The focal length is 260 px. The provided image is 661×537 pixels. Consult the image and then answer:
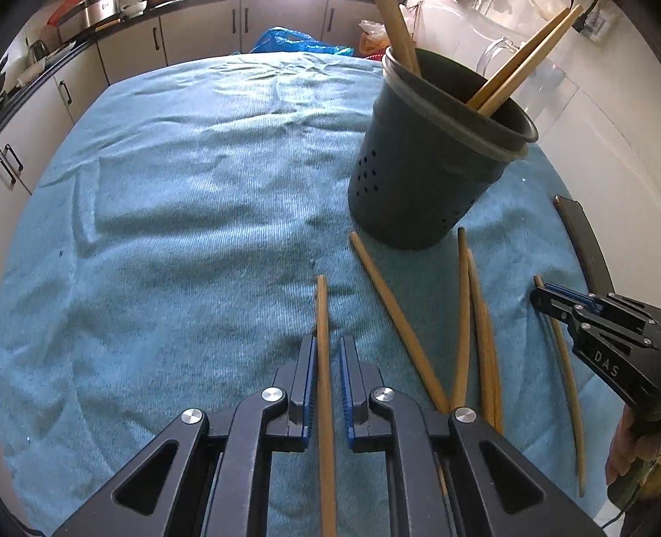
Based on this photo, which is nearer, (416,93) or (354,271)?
(416,93)

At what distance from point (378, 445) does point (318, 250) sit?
0.355 feet

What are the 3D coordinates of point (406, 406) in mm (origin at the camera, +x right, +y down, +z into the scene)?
(23, 41, 68)

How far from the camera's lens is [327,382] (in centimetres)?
11.6

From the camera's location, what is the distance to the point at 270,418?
0.221ft

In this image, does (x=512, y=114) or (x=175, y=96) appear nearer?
(x=512, y=114)

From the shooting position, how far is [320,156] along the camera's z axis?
18.5 cm

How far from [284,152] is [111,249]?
142 millimetres

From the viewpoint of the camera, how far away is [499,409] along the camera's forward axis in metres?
0.118

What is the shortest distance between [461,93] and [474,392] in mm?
176

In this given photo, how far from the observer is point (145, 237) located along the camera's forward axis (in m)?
0.136

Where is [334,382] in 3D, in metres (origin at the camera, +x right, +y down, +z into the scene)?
(0.002, 0.055, 0.120)

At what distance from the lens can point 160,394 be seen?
0.332 ft

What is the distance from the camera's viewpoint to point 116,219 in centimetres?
13.7

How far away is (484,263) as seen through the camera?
0.169 metres

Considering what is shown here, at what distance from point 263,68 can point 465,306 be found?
33.5 centimetres

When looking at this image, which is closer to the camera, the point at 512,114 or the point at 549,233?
the point at 512,114
